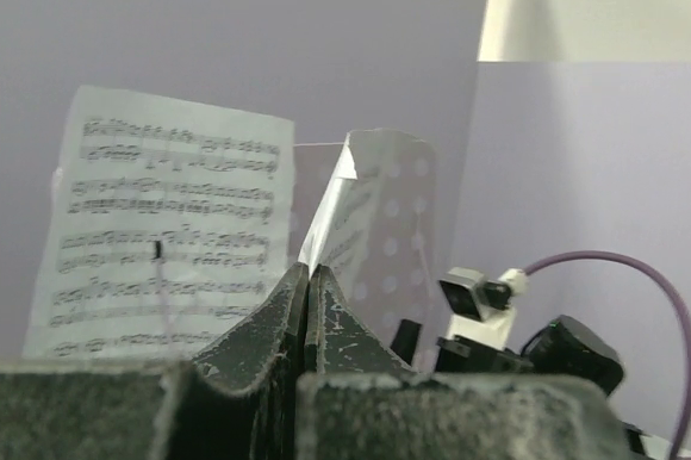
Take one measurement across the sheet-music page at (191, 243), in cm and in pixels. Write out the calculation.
Physical span ≈ 19.0 cm
Edges: (52, 219), (285, 260)
Span in pixels = √((285 - 52)² + (260 - 219)²) = 237 px
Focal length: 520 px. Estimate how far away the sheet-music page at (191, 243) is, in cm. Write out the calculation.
Distance from the camera = focal length · physical span / span in pixels = 520 · 19.0 / 237 = 41.7 cm
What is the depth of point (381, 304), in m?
0.57
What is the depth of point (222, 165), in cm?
43.0
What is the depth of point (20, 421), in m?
0.03
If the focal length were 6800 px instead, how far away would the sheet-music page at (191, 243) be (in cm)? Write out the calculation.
Distance from the camera = focal length · physical span / span in pixels = 6800 · 19.0 / 237 = 545.1 cm
